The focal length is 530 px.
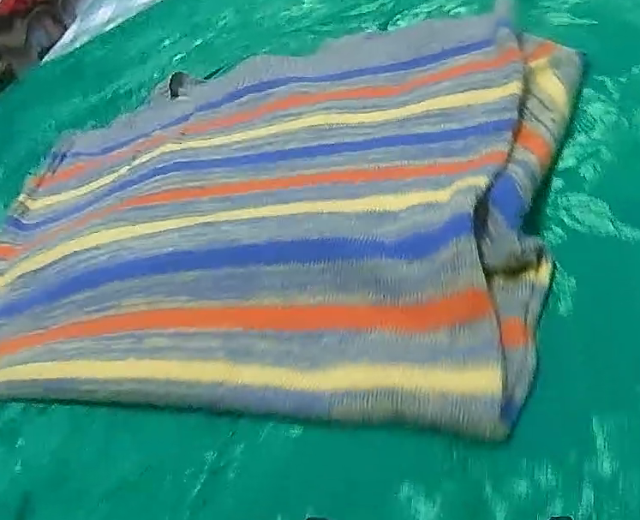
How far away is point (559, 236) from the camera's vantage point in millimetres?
166

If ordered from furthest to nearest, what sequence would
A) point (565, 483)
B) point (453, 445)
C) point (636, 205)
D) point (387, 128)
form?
point (387, 128)
point (636, 205)
point (453, 445)
point (565, 483)

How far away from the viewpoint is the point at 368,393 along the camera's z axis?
0.150m

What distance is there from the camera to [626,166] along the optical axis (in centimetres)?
17.7

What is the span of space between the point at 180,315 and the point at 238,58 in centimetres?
29.2

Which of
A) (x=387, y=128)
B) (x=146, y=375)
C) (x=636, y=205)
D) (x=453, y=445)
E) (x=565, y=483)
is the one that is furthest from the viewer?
(x=387, y=128)

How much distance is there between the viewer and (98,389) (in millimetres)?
203

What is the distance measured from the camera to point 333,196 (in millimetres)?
222

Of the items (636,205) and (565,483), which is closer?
(565,483)

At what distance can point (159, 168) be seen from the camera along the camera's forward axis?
0.319 meters

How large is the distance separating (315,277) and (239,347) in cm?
3.7

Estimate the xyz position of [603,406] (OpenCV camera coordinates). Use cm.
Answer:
(7.3, 3.6, 11.9)

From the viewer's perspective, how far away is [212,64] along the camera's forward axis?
0.447 meters

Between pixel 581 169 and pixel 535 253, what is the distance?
52mm

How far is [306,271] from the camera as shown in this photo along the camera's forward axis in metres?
0.197

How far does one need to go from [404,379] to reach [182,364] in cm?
8.8

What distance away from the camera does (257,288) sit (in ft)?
0.666

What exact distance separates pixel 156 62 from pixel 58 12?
207.2 centimetres

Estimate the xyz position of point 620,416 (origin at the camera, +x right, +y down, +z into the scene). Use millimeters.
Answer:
(76, 38, 115)

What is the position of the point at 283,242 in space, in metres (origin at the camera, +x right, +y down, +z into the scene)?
(-0.015, -0.007, 0.214)

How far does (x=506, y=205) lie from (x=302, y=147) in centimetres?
12.1

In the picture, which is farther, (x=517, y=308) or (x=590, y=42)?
(x=590, y=42)

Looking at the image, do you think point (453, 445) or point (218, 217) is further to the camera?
point (218, 217)
